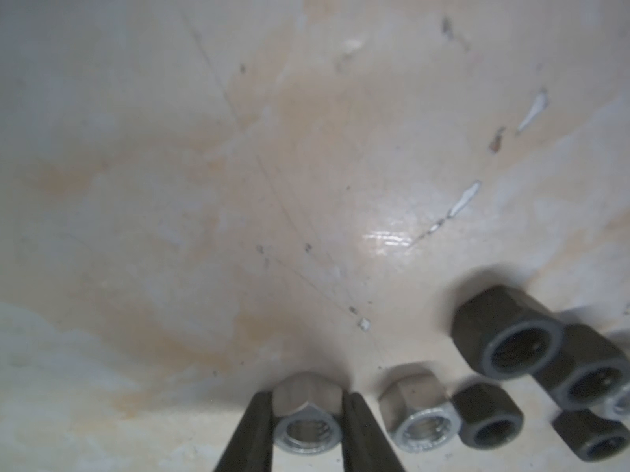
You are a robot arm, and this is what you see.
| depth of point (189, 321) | 74 millimeters. |
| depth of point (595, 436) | 106 millimeters. |
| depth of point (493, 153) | 65 millimeters. |
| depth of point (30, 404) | 79 millimeters. |
